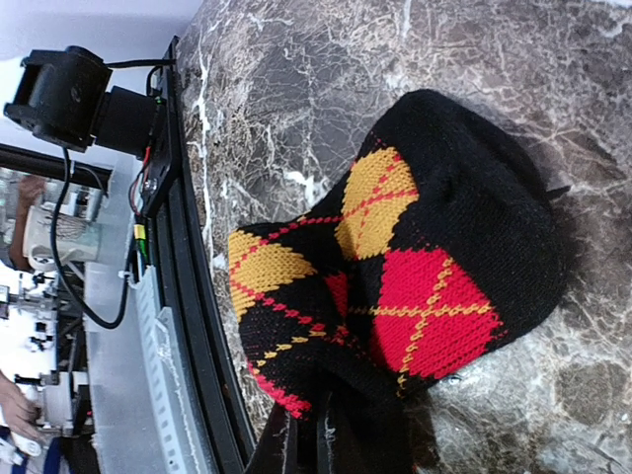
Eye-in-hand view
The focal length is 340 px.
What's the depth to the spot at pixel (366,106)?
[a] 0.079 metres
[b] 0.172 metres
[c] 0.054 metres
[d] 0.117 metres
[d] 0.117 metres
Please report the distance between the lens and the spot at pixel (234,52).
[a] 0.130 metres
[b] 0.220 metres
[c] 0.372 metres
[b] 0.220 metres
Looking at this photo, would you say the spot at pixel (281,29) is nearer to the camera than the spot at pixel (271,358)?
[a] No
[b] Yes
[a] No
What is the depth value of the spot at pixel (246,203)?
[a] 0.265 metres
[b] 0.106 metres
[c] 0.168 metres
[d] 0.419 metres
[c] 0.168 metres
Distance from the spot at pixel (485,452) to the spot at pixel (234,52)?
[a] 0.096 metres
[b] 0.439 metres
[c] 0.159 metres
[d] 0.264 metres
[d] 0.264 metres
From where this photo was taken, how far away is the spot at pixel (485,452)?
[a] 0.035 metres
[b] 0.123 metres
[c] 0.019 metres
[d] 0.065 metres
[d] 0.065 metres
How far is the spot at pixel (259,429) from me, looking through this camera?
[a] 0.132 metres
[b] 0.031 metres
[c] 0.064 metres
[a] 0.132 metres
